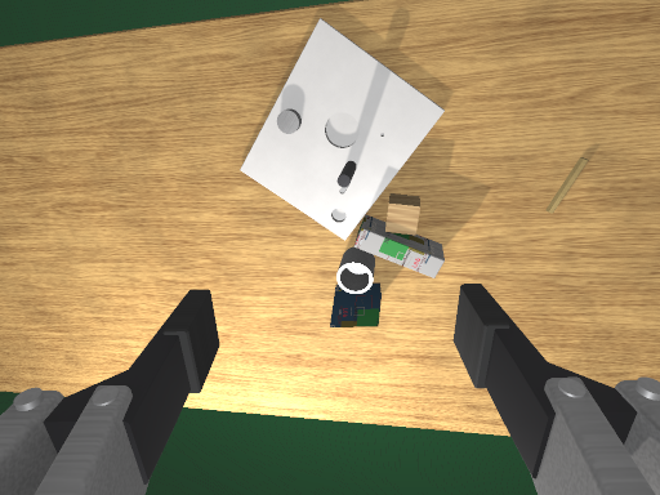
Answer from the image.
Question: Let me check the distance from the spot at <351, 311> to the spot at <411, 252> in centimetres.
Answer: 12.1 centimetres

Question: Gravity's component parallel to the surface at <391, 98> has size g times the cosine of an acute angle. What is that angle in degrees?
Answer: 90°

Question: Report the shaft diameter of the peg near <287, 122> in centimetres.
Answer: 2.7 centimetres

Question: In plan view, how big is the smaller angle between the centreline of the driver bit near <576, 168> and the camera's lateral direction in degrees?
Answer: 72°

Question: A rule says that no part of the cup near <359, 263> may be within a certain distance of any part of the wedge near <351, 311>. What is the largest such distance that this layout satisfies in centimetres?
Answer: 1.3 centimetres

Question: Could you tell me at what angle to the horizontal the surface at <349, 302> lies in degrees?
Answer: 72°

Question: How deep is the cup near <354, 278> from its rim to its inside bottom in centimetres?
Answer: 4.3 centimetres

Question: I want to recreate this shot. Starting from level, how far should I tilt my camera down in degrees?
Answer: 61°

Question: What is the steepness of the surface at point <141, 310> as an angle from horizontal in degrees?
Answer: 0°

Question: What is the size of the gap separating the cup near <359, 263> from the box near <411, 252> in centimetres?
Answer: 1.8 centimetres

